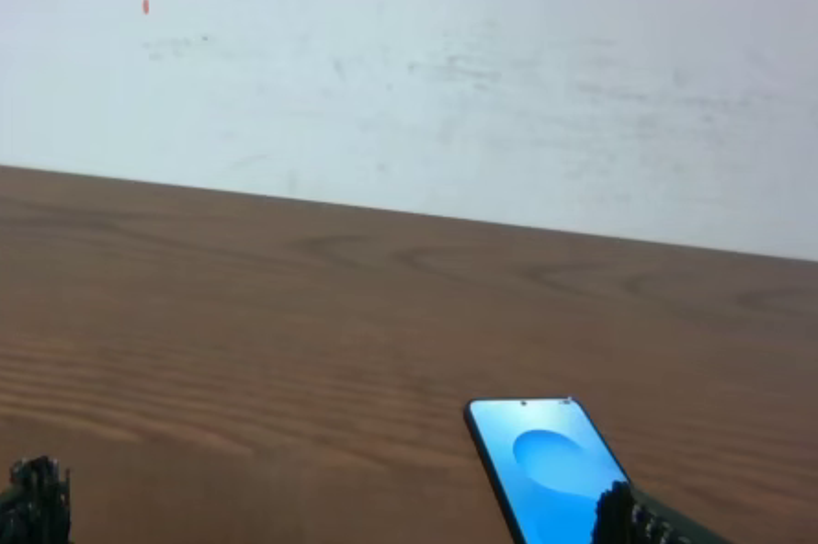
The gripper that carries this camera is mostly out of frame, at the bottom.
- Going 0.077 m along the direction the fingers point: short of the phone @ (552, 465) still? True or false?
- True
- Is the phone @ (552, 465) located on the left relative to the gripper in this image? True or false?
- False
